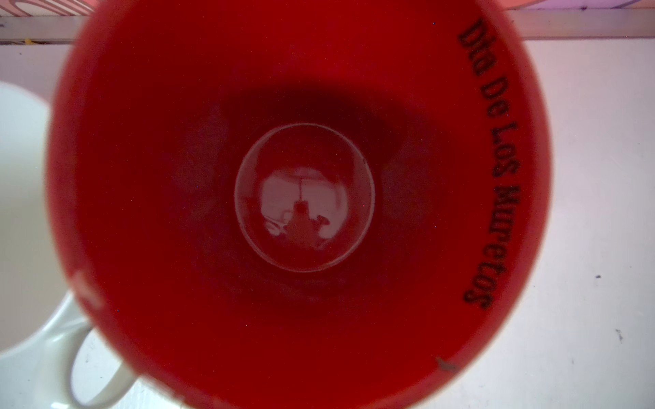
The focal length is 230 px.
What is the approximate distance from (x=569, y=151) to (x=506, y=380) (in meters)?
0.147

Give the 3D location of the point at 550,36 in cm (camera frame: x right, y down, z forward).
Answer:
(16.4, -10.8, 15.9)

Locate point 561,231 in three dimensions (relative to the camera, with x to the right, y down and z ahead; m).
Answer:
(0.162, 0.017, 0.149)

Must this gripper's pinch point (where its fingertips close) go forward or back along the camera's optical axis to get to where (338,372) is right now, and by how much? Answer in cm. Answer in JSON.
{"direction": "back", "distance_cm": 3.6}

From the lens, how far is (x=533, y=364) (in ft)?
0.484

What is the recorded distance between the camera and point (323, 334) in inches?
2.97

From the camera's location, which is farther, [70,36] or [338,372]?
[70,36]

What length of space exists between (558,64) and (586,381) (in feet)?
0.635

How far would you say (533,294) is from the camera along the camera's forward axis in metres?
0.149

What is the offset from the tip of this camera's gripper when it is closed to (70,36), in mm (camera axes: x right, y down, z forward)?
(-211, -187, 104)

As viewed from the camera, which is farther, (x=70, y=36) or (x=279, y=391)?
(x=70, y=36)

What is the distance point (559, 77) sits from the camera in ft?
0.505

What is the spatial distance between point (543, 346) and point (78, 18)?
435 mm

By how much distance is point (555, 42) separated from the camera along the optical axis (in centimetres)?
15.5

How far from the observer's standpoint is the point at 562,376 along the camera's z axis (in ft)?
0.478

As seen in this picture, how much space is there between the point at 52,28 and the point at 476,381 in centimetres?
42.8

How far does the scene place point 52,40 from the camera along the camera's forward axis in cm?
19.9

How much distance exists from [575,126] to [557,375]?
0.499ft

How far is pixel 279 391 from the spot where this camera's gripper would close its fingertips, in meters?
0.044

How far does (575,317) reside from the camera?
5.77 inches

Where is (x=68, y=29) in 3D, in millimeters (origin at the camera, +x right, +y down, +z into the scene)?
(-216, -144, 201)

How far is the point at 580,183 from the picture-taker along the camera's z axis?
0.491 feet
